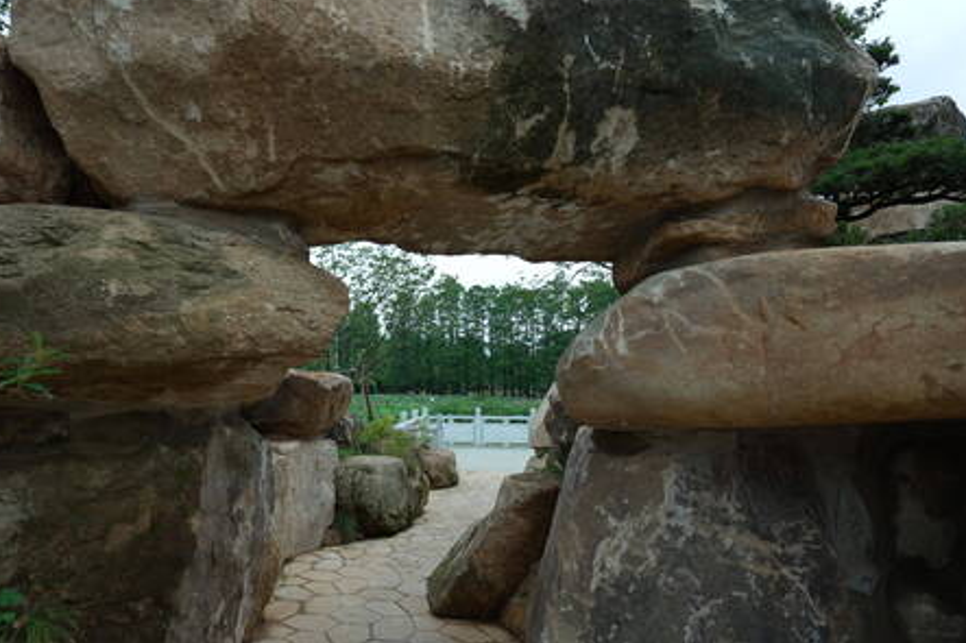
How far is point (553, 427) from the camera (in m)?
2.47
